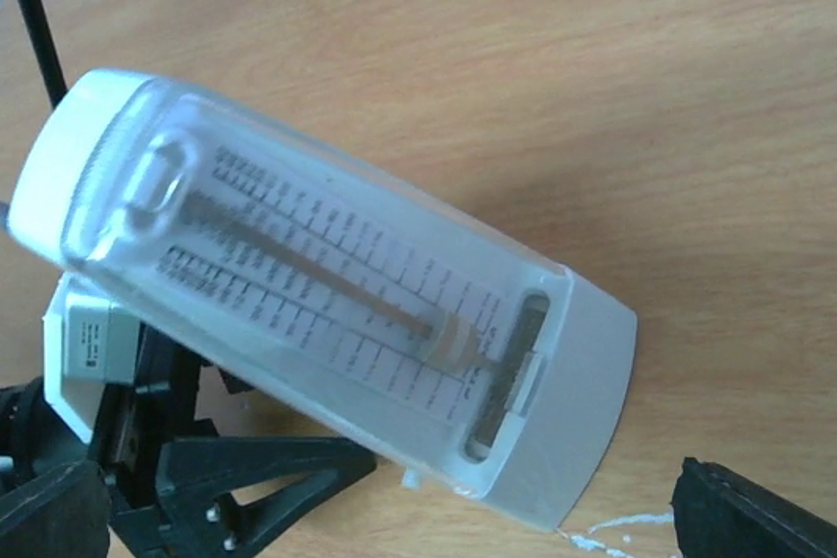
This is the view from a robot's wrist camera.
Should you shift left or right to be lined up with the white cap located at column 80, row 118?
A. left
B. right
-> A.
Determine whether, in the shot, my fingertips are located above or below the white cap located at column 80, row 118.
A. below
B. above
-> A.
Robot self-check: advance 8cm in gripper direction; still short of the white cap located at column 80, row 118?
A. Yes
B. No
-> B.
